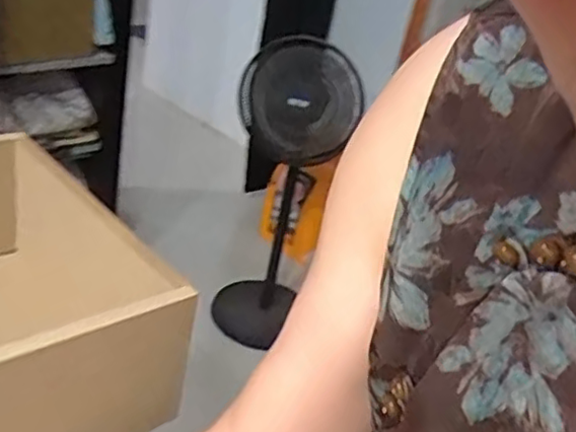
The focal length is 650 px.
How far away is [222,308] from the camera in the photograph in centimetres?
196.5

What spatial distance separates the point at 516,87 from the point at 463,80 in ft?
0.07

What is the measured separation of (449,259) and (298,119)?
1.51m

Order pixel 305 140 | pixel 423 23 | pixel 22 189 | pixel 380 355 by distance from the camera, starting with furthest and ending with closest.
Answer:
1. pixel 305 140
2. pixel 423 23
3. pixel 22 189
4. pixel 380 355

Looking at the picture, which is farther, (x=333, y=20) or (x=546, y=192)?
(x=333, y=20)

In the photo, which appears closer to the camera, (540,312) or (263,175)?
(540,312)

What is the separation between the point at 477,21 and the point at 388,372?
155 millimetres

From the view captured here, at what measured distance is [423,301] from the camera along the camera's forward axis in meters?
0.27

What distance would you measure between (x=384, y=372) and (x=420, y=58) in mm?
148

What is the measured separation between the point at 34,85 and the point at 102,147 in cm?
25.4

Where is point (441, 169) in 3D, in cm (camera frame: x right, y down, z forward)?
(6.2, -1.9, 26.1)

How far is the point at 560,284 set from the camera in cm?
21.9

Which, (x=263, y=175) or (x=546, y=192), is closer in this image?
(x=546, y=192)

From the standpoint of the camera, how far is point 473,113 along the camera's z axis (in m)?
0.25

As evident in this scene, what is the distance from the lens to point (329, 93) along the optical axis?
5.763ft

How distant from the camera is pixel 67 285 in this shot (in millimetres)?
615

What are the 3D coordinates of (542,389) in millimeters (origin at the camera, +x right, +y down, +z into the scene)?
(89, 61, 226)

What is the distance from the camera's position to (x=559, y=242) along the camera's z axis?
220 mm

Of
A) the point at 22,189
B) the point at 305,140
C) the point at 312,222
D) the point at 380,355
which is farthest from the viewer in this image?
the point at 312,222

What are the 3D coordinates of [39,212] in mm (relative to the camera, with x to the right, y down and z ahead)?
(-229, -3, 609)

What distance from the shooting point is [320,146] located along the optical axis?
1781mm

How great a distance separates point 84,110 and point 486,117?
5.205 ft

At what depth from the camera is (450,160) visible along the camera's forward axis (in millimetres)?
260
